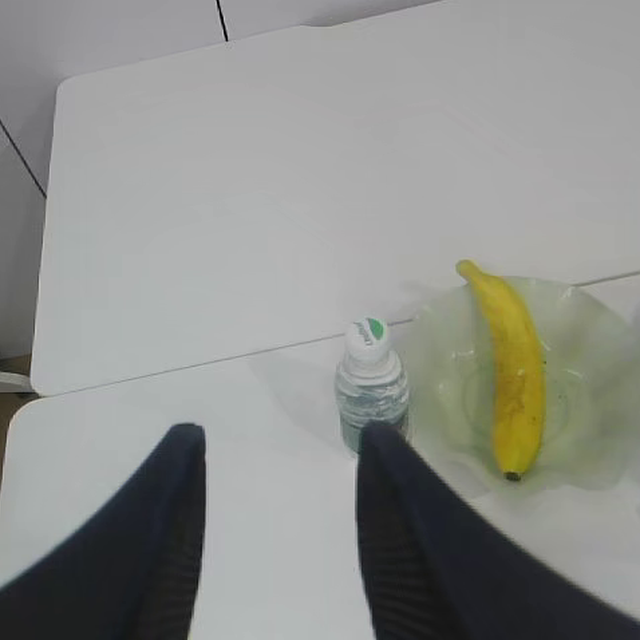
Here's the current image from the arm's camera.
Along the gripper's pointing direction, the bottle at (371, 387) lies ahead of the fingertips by 34.7 cm.
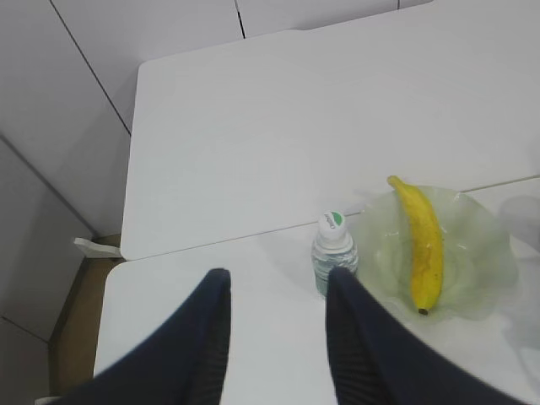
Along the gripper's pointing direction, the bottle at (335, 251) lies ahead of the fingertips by 34.4 cm.
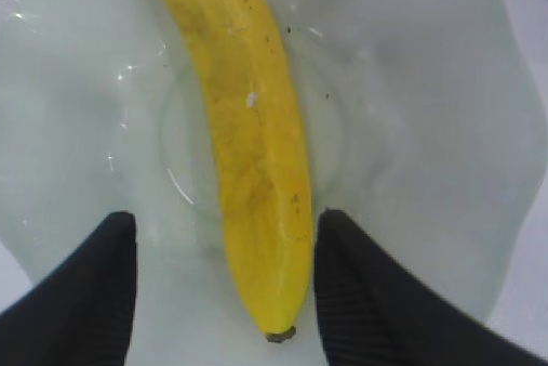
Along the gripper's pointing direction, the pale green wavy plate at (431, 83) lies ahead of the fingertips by 13.5 cm.
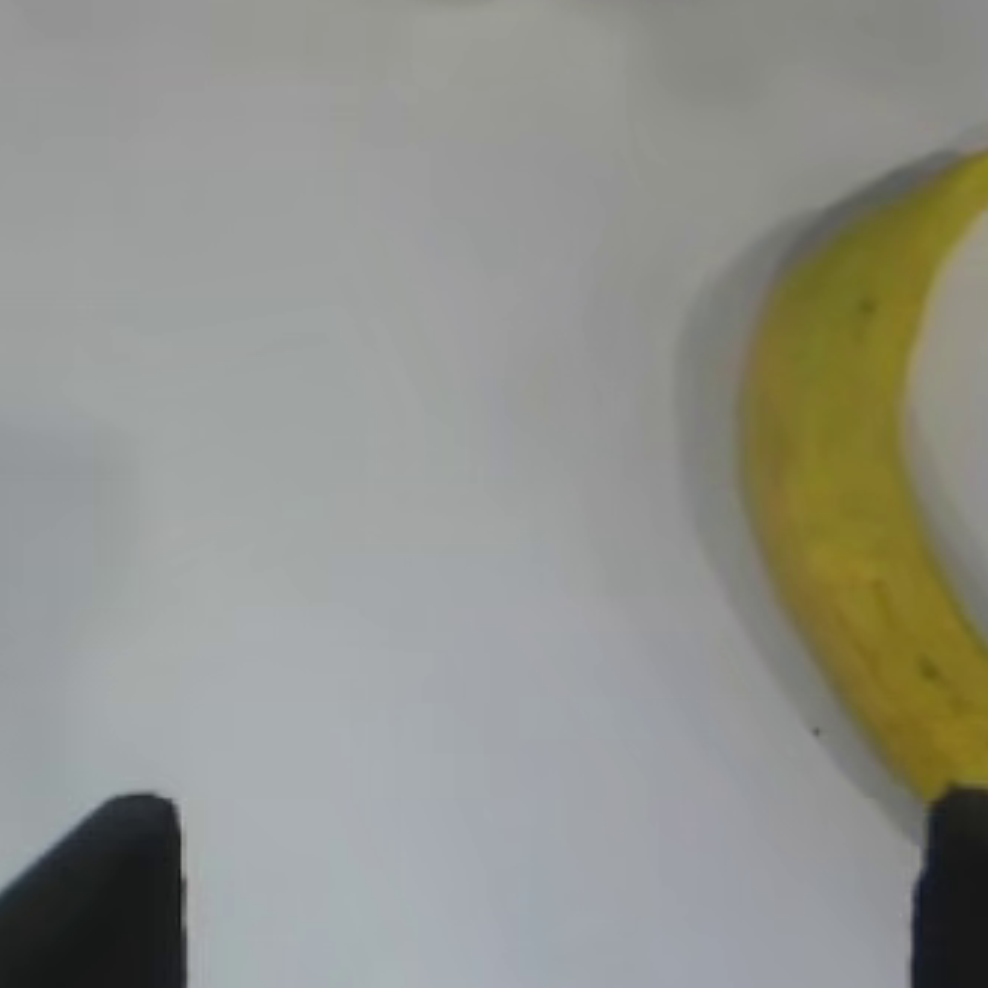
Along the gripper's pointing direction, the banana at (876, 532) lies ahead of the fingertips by 18.9 cm.
